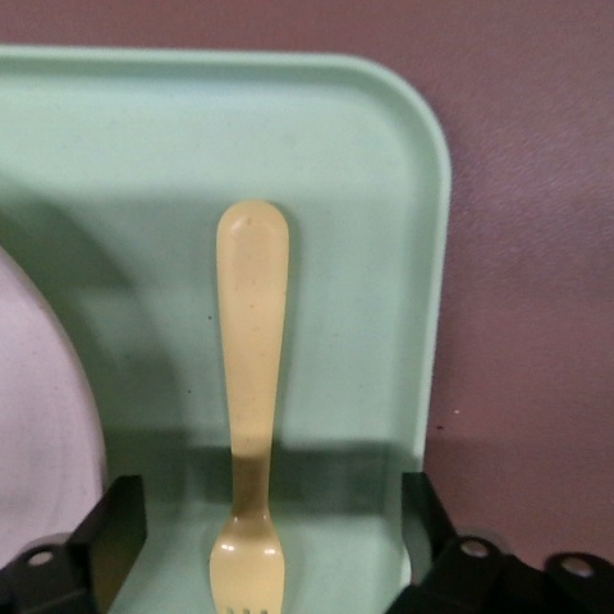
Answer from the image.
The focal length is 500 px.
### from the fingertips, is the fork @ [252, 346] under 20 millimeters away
No.

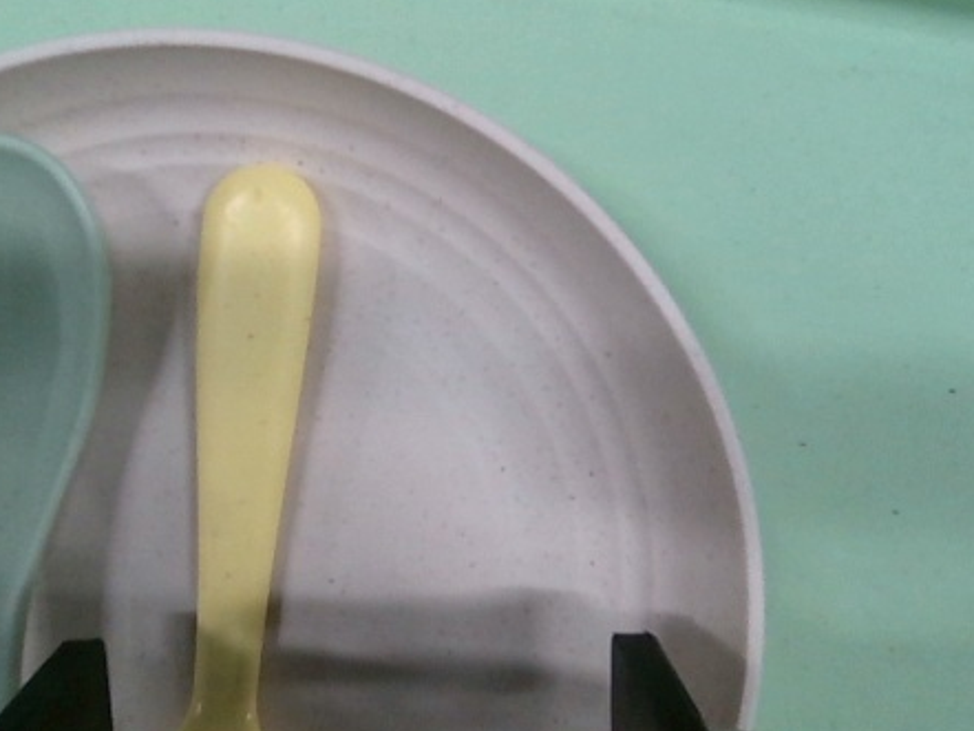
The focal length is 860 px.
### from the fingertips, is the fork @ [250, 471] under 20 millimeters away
No.

